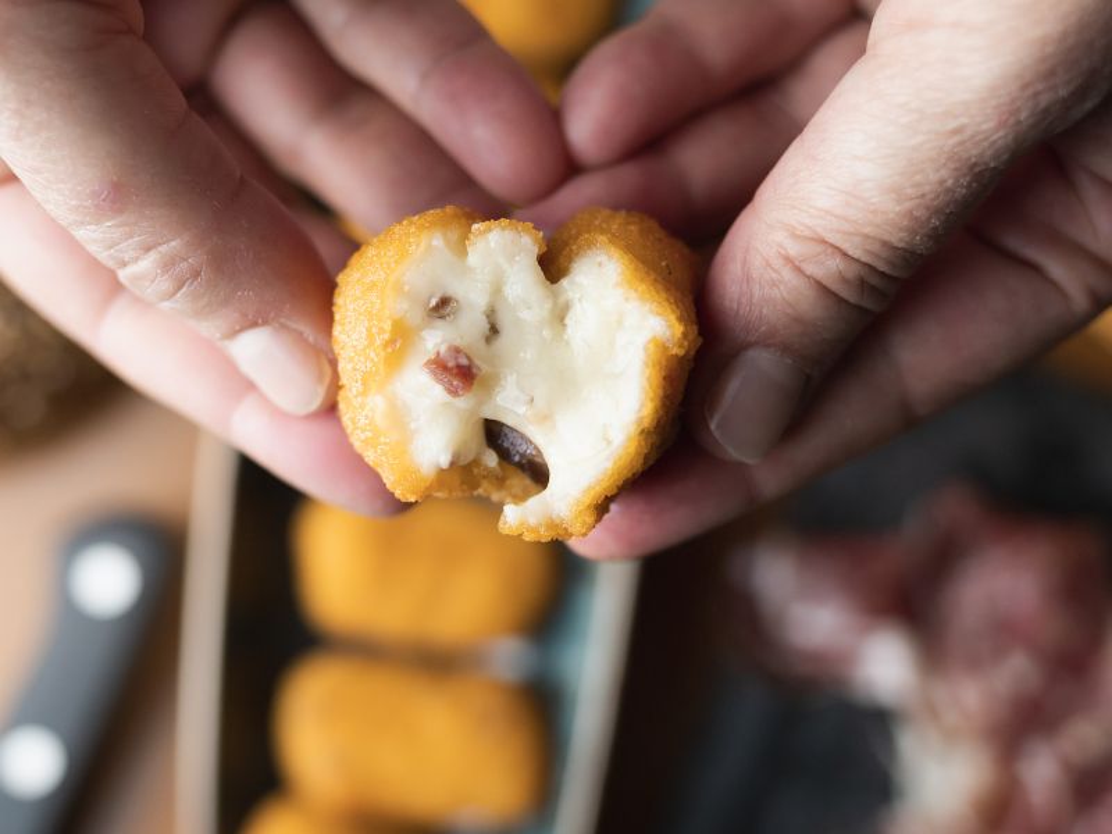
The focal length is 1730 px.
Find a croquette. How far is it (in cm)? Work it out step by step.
Location: (516, 360)
Endpoints: (341, 369), (694, 352)
Apparent size = √((694 - 341)² + (369 - 352)²) = 353 px
Real size ≈ 4.4 cm
Distance from the camera = focal length × real size / apparent size = 1730 × 4.4 / 353 = 21.6 cm
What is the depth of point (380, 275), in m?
0.213
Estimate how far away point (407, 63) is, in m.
0.262
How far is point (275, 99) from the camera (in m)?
0.270
